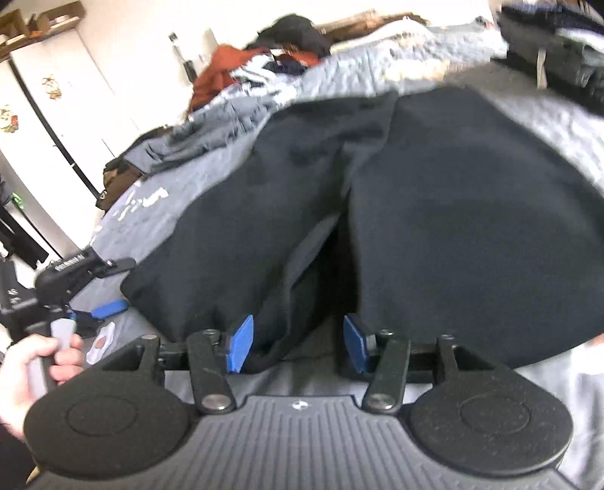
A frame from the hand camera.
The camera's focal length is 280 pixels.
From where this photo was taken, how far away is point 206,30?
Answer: 127.4 centimeters.
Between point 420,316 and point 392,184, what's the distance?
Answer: They're about 13.2 centimeters apart.
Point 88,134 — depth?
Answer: Somewhere near 162.8 centimeters.
